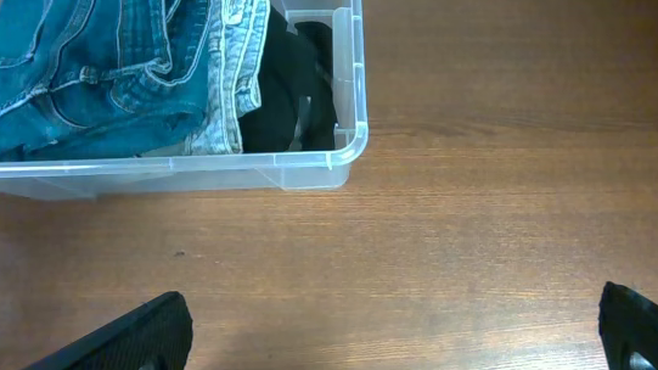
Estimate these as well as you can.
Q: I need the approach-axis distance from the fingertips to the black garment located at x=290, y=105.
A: 297 mm.
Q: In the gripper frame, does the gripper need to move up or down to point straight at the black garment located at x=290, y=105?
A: Down.
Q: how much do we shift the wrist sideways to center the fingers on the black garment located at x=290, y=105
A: Left 86 mm.
